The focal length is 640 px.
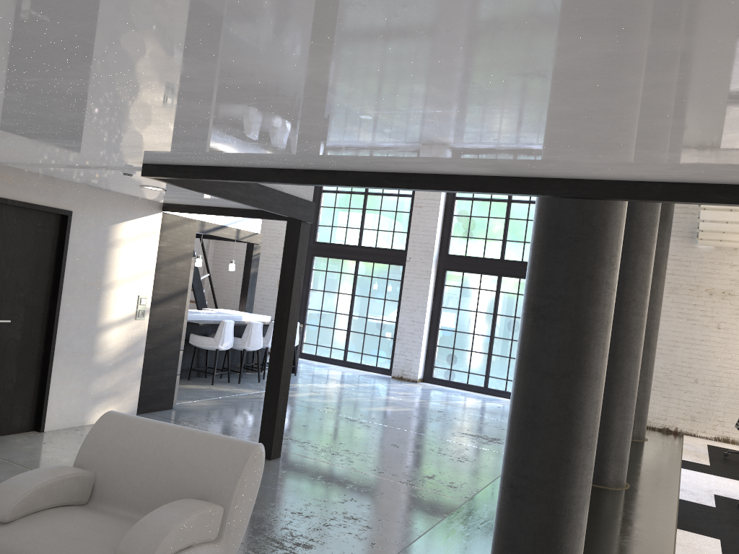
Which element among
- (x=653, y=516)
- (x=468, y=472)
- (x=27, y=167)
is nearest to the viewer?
(x=27, y=167)

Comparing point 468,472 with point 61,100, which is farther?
point 468,472

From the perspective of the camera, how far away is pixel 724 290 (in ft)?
32.6

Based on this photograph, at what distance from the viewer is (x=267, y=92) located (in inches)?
85.8

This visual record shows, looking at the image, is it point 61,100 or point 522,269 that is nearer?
point 61,100

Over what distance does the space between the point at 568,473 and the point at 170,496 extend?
2163 millimetres

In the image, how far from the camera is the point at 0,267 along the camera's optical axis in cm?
533

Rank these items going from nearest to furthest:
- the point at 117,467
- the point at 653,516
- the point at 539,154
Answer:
the point at 539,154 → the point at 117,467 → the point at 653,516

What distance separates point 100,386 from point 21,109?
3.95m

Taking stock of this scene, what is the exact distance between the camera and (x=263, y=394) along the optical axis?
9.00m

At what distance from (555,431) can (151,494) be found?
2.20 metres

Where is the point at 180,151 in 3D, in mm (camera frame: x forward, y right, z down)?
(3545, -1045, -748)

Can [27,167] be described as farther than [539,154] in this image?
Yes

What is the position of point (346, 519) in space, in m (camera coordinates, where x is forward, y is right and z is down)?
(4.59, -0.16, 1.67)

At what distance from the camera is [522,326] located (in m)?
3.86

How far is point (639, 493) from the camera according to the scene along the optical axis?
6.29 metres

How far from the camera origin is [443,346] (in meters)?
12.3

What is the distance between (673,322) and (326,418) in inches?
235

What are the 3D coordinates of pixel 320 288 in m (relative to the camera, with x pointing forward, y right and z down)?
(13.60, -1.04, 0.04)

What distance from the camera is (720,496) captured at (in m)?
6.56

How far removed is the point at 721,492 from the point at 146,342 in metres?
6.31

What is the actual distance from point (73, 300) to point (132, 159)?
96.9 inches

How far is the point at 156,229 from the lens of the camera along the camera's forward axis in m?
6.72
